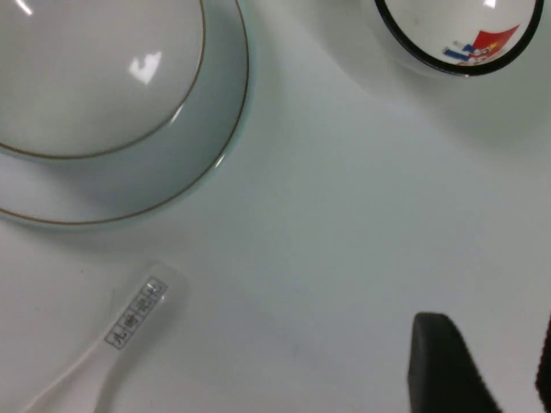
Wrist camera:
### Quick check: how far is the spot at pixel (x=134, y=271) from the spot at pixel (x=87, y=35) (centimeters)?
I'd say 12.8 centimeters.

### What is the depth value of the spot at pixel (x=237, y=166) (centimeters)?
Estimated at 30.8 centimeters.

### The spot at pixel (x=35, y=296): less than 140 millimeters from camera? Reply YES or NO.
NO

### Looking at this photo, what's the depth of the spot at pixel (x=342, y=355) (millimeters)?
It's 321 millimeters away.

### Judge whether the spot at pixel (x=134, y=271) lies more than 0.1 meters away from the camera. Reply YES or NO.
YES

